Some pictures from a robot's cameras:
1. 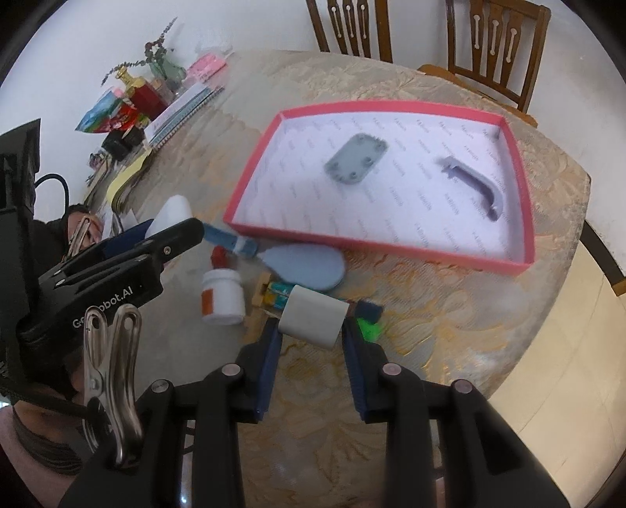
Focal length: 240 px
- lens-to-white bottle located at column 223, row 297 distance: 19.4 centimeters.
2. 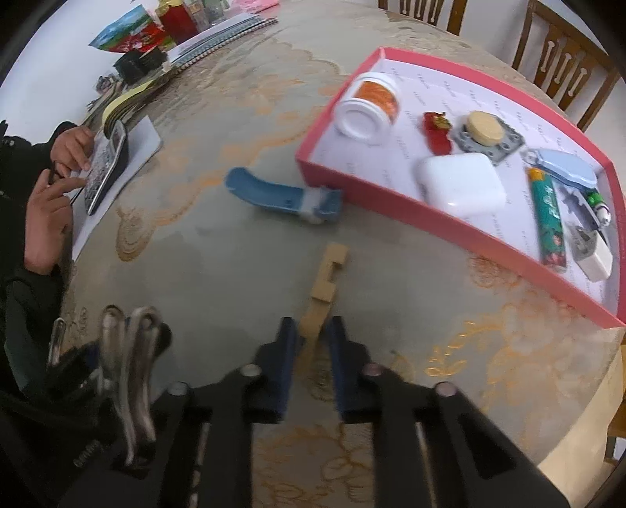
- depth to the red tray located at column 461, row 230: 10.6 centimeters.
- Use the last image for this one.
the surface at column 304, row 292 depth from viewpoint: 13.9 centimeters.
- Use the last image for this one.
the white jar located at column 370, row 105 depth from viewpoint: 11.9 centimeters.
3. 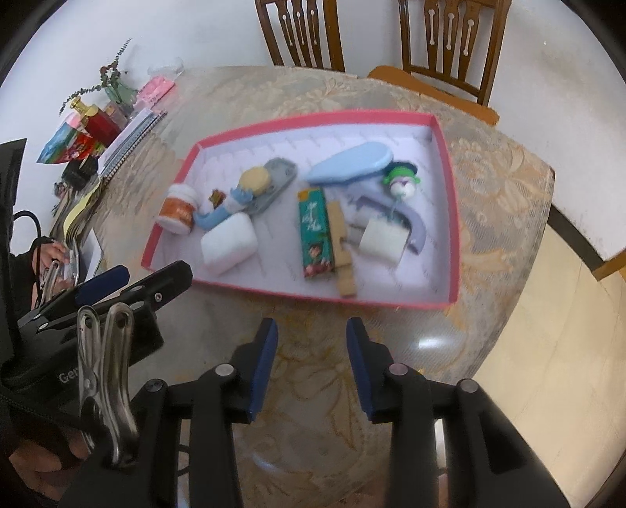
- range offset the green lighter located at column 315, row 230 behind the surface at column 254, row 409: 11.8 centimeters.
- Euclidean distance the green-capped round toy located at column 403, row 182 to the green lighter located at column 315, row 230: 7.7 centimeters.
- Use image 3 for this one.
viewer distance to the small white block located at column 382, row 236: 15.3 centimeters.
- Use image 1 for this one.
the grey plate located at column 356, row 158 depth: 23.0 centimeters.
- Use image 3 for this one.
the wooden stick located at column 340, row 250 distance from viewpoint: 17.3 centimeters.
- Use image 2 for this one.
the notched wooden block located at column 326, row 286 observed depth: 12.9 centimeters.
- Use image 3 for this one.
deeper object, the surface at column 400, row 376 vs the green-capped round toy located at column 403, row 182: The green-capped round toy located at column 403, row 182.
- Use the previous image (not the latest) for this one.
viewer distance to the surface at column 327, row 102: 18.2 centimeters.
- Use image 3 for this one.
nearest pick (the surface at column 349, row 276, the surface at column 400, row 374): The surface at column 400, row 374.
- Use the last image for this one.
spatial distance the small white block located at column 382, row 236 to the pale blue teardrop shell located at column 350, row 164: 7.3 centimeters.
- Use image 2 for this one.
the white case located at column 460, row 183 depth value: 11.4 centimeters.
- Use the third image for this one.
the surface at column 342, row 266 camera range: 17.1 centimeters.
